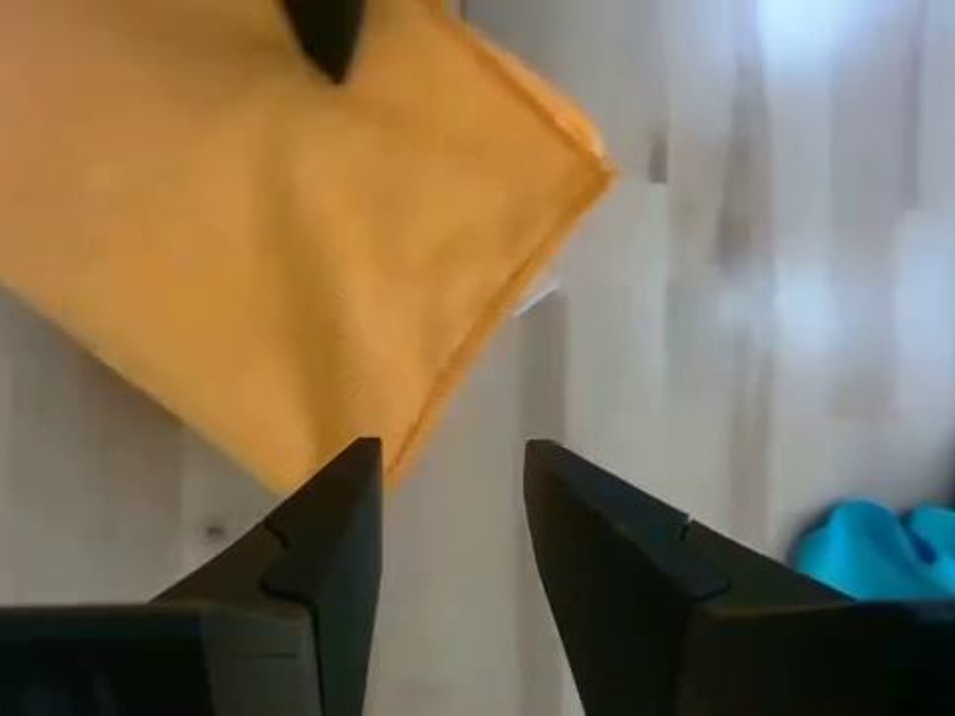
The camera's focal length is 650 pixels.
Operator: Drag the orange towel at (281, 231) horizontally toward the nearest side edge of the frame. Which of its sides is at the front, right or left?
a: right
b: left
Robot: b
Operator: Turning the photo upside down by flipping it top to bottom, on which side would the orange towel at (281, 231) appear, right or left?
a: right
b: left
Robot: b
